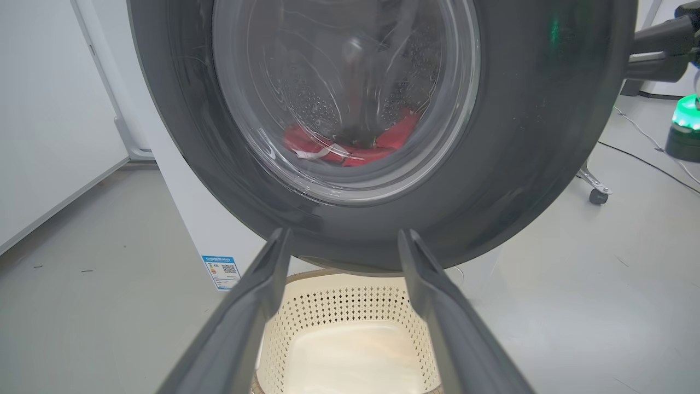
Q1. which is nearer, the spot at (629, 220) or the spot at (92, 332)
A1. the spot at (92, 332)

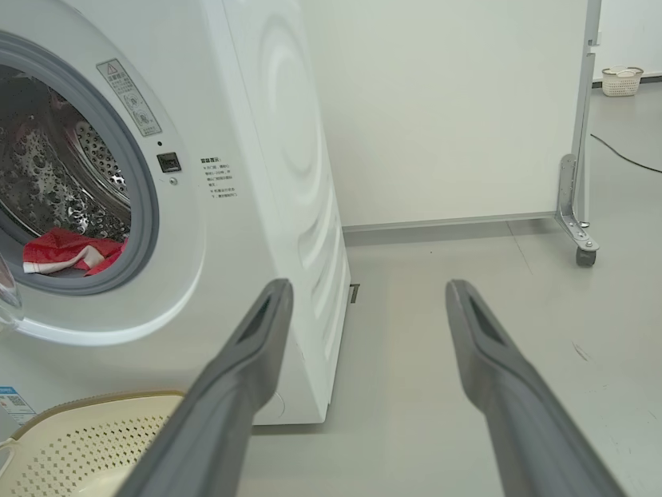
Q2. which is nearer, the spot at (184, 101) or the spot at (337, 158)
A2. the spot at (184, 101)

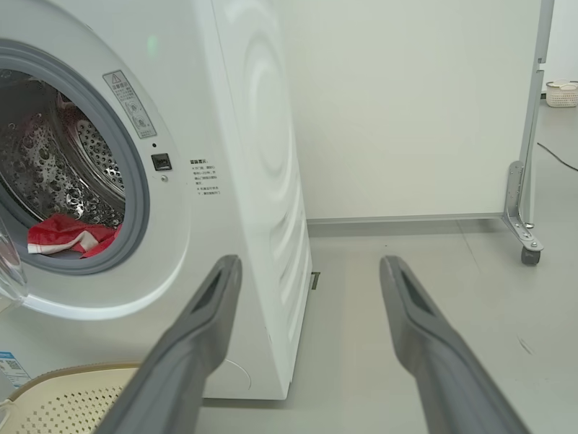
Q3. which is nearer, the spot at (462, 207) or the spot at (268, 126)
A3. the spot at (268, 126)

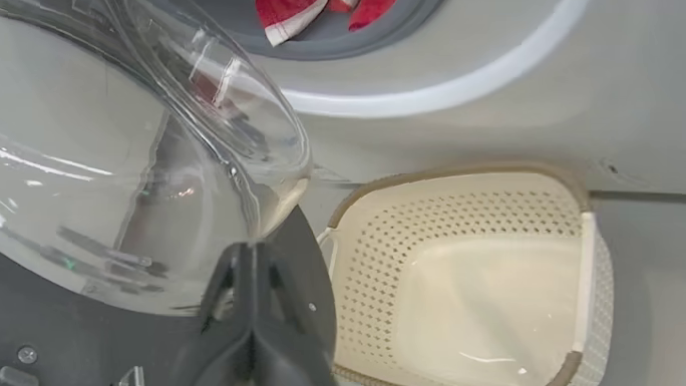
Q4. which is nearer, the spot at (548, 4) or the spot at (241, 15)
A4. the spot at (548, 4)

